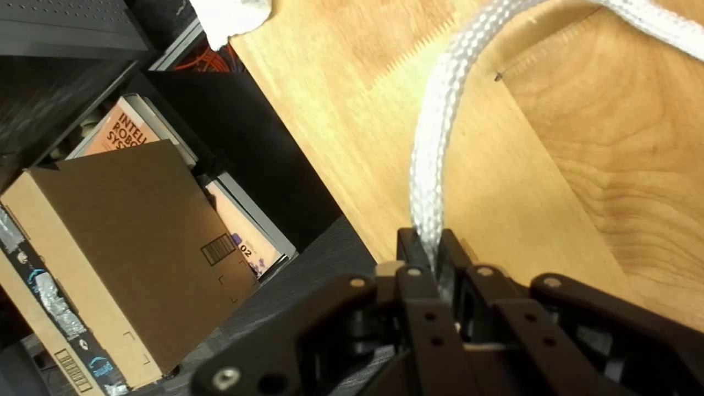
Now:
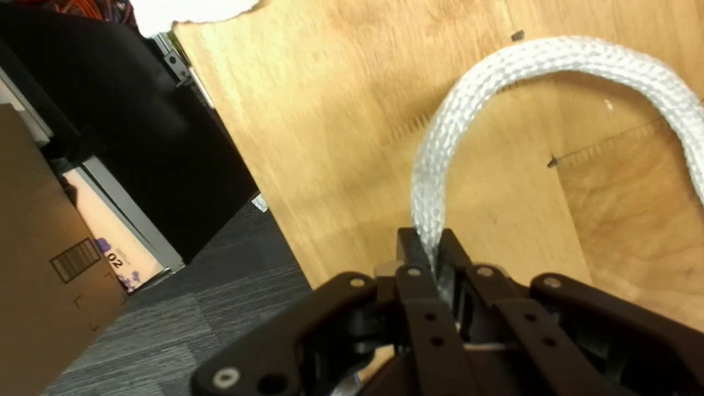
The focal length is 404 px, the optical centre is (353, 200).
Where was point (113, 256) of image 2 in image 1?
[244, 247]
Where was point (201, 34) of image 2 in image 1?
[244, 41]
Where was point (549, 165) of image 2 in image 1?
[496, 79]
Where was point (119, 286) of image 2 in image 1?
[250, 271]
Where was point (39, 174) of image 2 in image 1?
[190, 187]
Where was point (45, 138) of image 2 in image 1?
[193, 162]
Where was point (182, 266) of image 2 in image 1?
[297, 254]
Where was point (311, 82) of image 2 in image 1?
[313, 56]
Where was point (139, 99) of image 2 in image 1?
[258, 128]
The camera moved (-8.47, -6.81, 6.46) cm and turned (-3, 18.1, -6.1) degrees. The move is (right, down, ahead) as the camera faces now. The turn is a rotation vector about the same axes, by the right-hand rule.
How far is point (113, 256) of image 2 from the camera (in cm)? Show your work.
Same point in image 1: (244, 247)
Lens distortion: small
Without the rotation = (244, 247) rotated by (3, -18.1, 6.1) degrees = (86, 210)
Shift in y = 210 - 256 = -46 px
Pixels from centre = 210 - 200 = 10 px
Depth = (focal length × move down - pixels from centre × move ahead) / shift = (404 × (-6.81) - 10 × 6.46) / (-46) = (-2751.24 - 64.6) / (-46) = -2815.84 / (-46) = 61.2 cm
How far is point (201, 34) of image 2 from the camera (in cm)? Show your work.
Same point in image 1: (244, 41)
Lens distortion: small
Without the rotation = (244, 41) rotated by (3, -18.1, 6.1) degrees = (107, -30)
Shift in x = 107 - 201 = -94 px
Pixels from centre = 107 - 353 = -246 px
Depth = (focal length × move right - pixels from centre × move ahead) / shift = (404 × (-8.47) - (-246) × 6.46) / (-94) = (-3421.88 - (-1589.16)) / (-94) = -1832.72 / (-94) = 19.5 cm
